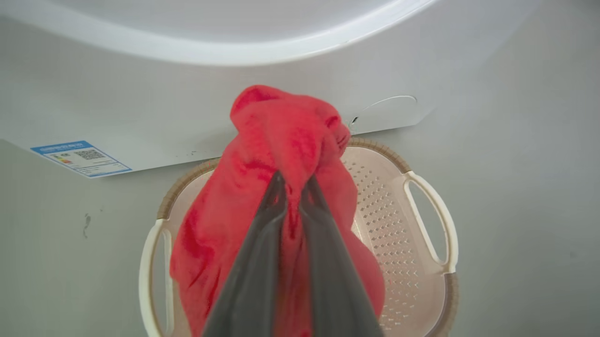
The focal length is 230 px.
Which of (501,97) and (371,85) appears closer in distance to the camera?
(371,85)

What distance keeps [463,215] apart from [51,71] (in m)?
0.60

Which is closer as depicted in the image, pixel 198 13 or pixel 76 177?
pixel 198 13

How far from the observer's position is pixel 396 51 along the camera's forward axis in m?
0.25

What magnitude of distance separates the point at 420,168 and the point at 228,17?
0.43 m

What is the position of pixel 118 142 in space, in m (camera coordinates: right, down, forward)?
(-0.237, -0.026, 0.300)

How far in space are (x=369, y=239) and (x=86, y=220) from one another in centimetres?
47.2

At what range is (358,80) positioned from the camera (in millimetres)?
285

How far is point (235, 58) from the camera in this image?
227 mm

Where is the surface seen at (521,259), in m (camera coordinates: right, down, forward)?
(0.408, 0.177, 0.400)

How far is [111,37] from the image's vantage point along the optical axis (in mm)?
182

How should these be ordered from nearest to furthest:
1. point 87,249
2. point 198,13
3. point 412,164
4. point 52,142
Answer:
point 198,13 → point 52,142 → point 87,249 → point 412,164

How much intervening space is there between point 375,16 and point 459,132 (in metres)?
0.41

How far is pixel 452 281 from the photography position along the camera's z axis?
0.23 meters

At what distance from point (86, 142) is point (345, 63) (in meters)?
0.33

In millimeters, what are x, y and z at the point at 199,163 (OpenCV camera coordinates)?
(-176, 1, 416)

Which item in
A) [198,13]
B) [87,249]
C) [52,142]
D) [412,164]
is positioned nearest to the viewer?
[198,13]

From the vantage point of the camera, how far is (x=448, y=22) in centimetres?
22.8

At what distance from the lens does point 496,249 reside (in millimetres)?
405

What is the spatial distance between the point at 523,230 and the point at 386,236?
314 mm

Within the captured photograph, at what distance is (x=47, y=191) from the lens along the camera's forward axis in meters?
0.39

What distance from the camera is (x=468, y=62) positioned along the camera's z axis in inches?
11.73

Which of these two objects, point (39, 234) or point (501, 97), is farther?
point (501, 97)
